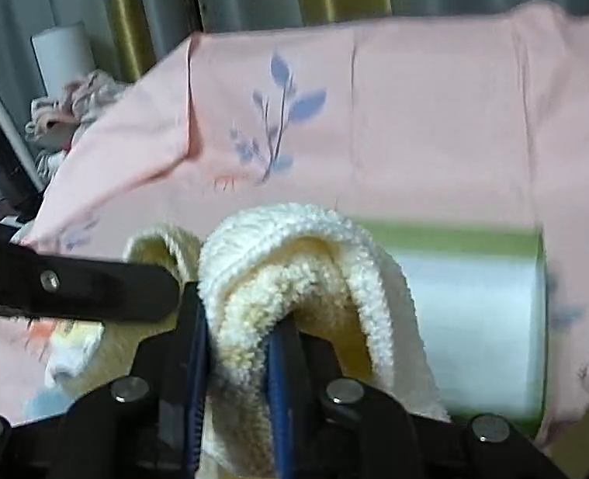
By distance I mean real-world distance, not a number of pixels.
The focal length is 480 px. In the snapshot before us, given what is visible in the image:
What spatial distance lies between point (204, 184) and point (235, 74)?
184 mm

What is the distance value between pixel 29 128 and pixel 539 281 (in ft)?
2.95

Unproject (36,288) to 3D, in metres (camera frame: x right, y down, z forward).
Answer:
(-0.064, 0.014, 0.107)

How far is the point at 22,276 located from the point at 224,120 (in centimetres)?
66.3

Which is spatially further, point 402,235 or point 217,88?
point 217,88

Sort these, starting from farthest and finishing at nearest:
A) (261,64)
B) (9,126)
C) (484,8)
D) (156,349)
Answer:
(9,126) > (484,8) > (261,64) > (156,349)

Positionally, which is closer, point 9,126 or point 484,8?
point 484,8

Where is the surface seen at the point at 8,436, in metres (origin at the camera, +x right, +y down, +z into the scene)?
(-0.043, 0.033, 0.061)

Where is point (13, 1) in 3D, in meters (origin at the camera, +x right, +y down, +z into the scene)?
(-0.935, -0.783, 1.246)

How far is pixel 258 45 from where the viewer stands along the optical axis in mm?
720

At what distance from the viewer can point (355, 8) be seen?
38.63 inches

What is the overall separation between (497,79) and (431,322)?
0.36 m

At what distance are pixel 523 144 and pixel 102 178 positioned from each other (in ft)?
2.11

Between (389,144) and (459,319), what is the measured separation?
0.30 m

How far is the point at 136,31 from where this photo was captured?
115.1 cm

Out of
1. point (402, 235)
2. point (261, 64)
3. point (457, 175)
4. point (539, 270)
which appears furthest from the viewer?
point (261, 64)

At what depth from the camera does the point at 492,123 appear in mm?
572

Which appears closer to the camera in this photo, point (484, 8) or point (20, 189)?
point (484, 8)

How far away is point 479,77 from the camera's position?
0.58 meters

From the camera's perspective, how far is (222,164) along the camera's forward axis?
74.1cm

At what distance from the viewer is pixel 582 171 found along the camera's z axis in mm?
517

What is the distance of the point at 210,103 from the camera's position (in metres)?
0.74

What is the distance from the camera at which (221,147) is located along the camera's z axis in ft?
2.46
